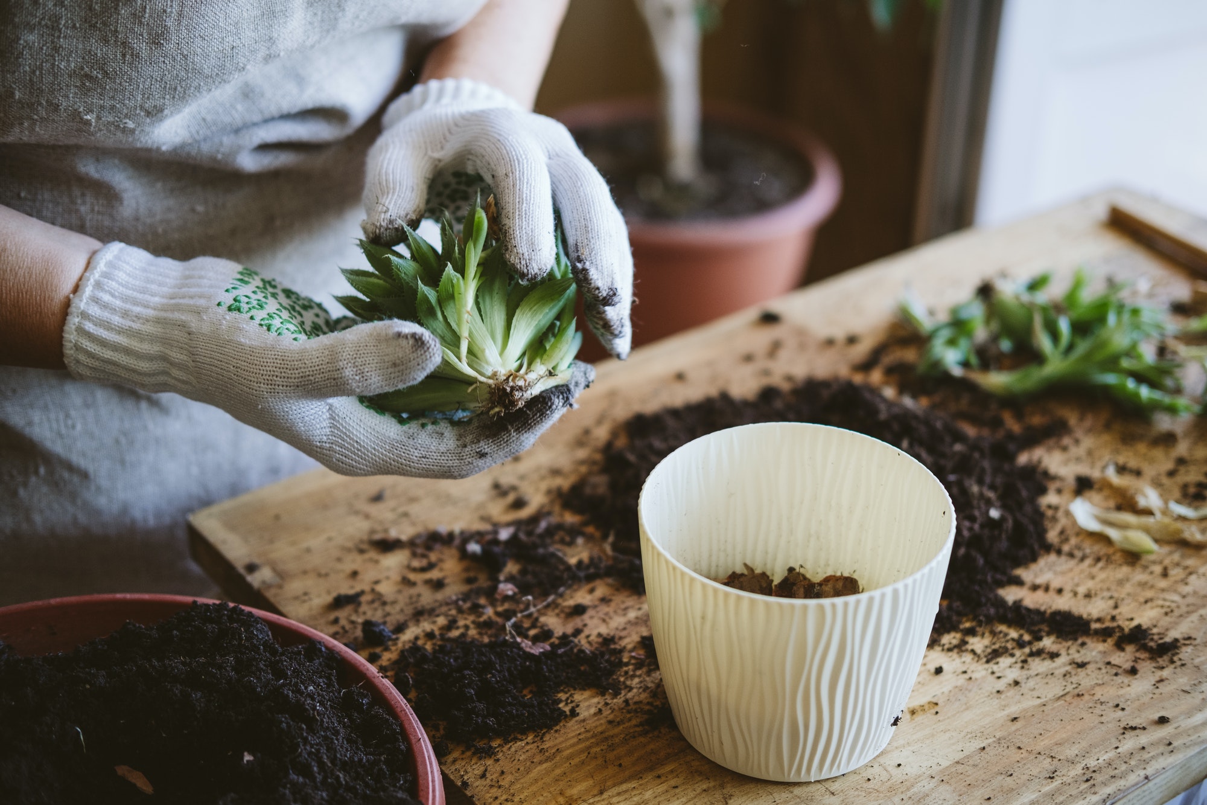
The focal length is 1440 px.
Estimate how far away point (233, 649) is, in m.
0.549
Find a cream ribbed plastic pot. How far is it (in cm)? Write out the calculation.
Location: (792, 645)
Endpoints: (782, 778), (799, 426)
Span in the image = √((799 − 782)² + (778 − 426)²) = 352 px
Actual span ≈ 13.6 cm
Distance = focal length × actual span / span in the image = 1440 × 13.6 / 352 = 55.6 cm
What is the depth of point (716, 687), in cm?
54.0
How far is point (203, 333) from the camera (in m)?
0.597
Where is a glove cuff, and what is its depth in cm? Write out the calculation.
Location: (133, 319)
Endpoints: (93, 381), (170, 260)
Span in the image = √((170 − 93)² + (381 − 260)²) = 143 px
Actual span ≈ 6.1 cm
Distance = focal length × actual span / span in the image = 1440 × 6.1 / 143 = 61.4 cm
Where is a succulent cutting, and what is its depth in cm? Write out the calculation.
Location: (472, 319)
Endpoints: (361, 249), (568, 377)
Span in the image = √((568 − 361)² + (377 − 249)²) = 243 px
Actual span ≈ 10.6 cm
Distance = focal length × actual span / span in the image = 1440 × 10.6 / 243 = 62.8 cm
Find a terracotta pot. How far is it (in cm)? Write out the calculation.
Location: (718, 247)
Endpoints: (580, 353), (824, 145)
Span in the image = √((824 − 580)² + (353 − 145)²) = 321 px
Actual span ≈ 26.7 cm
Distance = focal length × actual span / span in the image = 1440 × 26.7 / 321 = 119.8 cm
